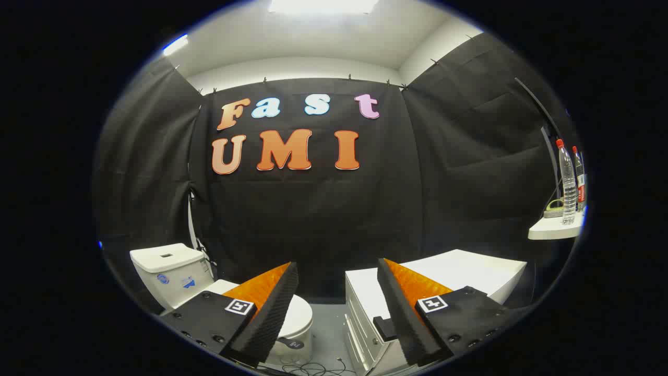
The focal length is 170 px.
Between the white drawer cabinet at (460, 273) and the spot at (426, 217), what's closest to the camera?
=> The white drawer cabinet at (460, 273)
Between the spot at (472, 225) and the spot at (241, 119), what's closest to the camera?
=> The spot at (472, 225)
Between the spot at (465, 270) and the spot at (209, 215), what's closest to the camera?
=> The spot at (465, 270)
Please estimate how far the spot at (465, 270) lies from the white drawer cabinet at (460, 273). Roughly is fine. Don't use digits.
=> Four centimetres
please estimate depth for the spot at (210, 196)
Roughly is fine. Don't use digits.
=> One hundred nine centimetres
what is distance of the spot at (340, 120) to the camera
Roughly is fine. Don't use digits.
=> One hundred fourteen centimetres
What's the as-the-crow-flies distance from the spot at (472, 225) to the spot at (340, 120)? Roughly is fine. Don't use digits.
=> One hundred nineteen centimetres
